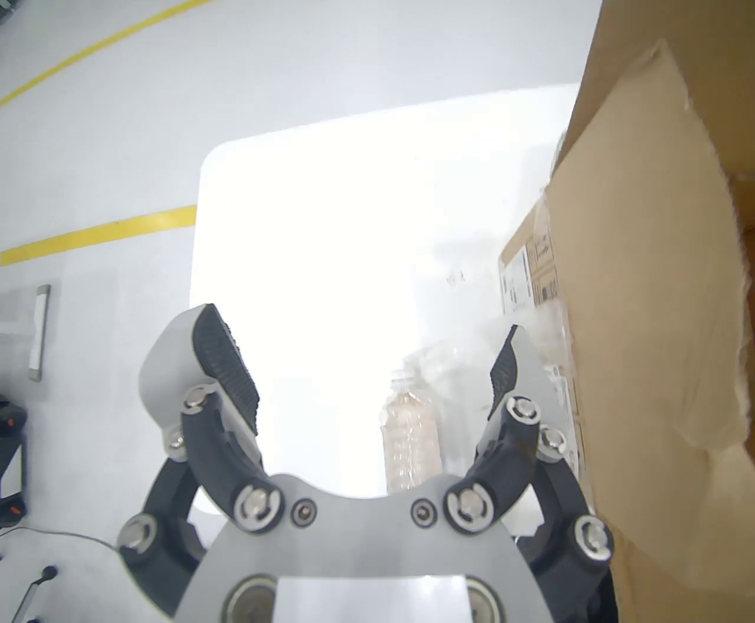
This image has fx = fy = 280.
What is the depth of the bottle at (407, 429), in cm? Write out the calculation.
Actual size ≈ 6.4 cm
Edges: (382, 432), (437, 426)
Apparent size = sqrt((437 - 382)^2 + (432 - 426)^2) = 55 px
Depth = focal length * actual size / apparent size = 280 * 6.4 / 55 = 32.6 cm
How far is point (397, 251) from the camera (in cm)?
39.8
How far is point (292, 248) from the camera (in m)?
0.426
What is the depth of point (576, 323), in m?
0.186
